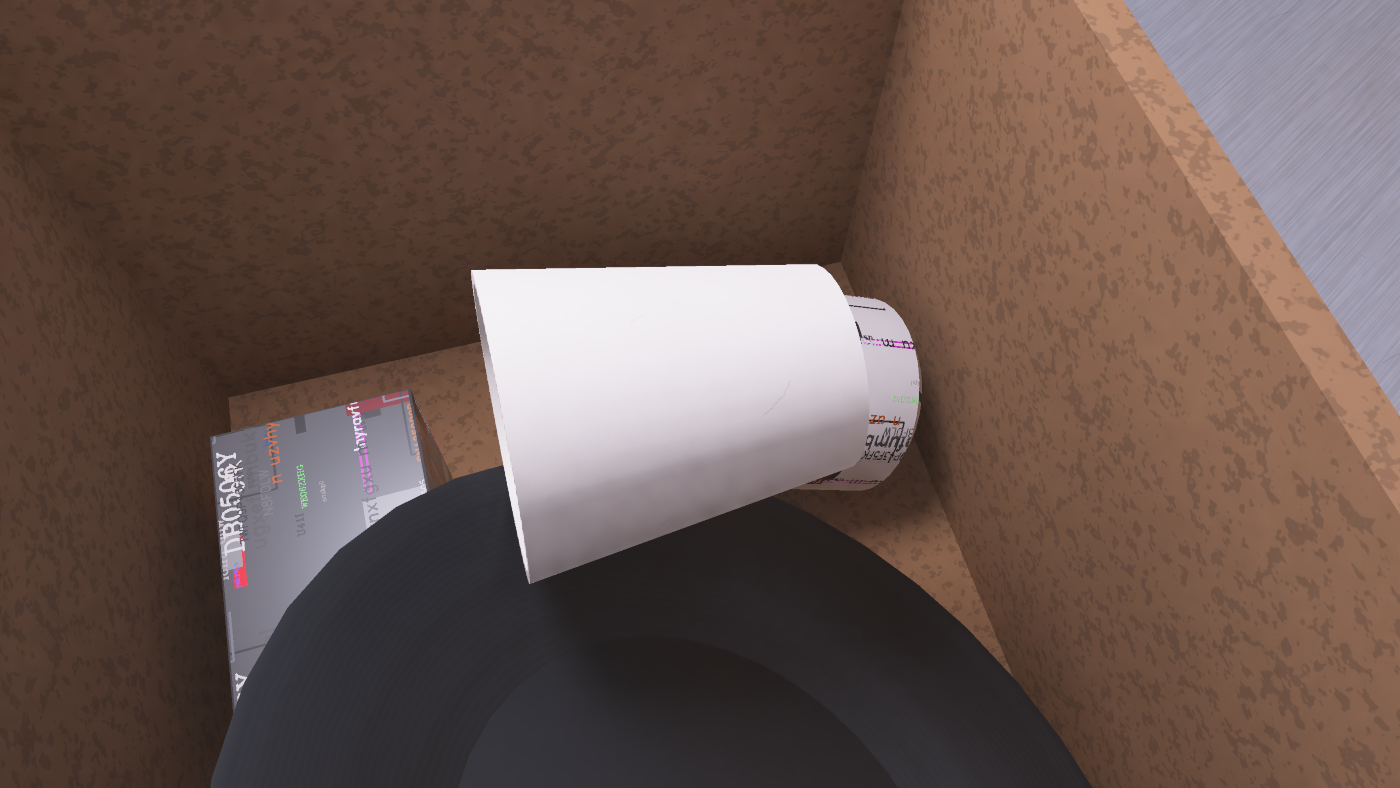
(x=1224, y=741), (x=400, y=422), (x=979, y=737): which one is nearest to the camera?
(x=1224, y=741)

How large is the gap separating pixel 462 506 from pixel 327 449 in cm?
10.7

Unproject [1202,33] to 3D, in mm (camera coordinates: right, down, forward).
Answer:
(273, -196, 558)

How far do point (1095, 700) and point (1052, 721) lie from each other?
0.041 metres

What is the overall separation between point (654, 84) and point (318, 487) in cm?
17.4

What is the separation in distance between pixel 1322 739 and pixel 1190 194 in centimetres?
12.2

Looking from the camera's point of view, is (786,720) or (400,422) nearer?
(786,720)

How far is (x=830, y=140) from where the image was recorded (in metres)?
0.399

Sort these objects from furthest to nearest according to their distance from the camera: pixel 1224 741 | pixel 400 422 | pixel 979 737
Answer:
pixel 400 422
pixel 979 737
pixel 1224 741

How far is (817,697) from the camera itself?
29.1 cm

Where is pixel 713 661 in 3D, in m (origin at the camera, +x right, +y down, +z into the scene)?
(0.004, 0.074, 0.284)

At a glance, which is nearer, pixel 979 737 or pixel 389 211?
pixel 979 737

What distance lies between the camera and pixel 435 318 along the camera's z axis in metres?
0.429

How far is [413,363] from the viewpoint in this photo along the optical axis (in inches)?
17.63

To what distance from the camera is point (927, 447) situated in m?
0.422

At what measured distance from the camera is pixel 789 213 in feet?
1.422

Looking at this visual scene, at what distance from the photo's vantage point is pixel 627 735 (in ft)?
0.829

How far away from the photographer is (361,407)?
352 mm

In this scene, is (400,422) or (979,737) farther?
(400,422)

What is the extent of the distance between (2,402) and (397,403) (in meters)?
0.120

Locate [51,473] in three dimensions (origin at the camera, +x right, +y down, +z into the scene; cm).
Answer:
(-17.1, 2.1, 27.1)

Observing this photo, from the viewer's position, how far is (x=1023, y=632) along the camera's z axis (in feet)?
1.214

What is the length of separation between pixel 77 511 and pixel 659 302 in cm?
17.9
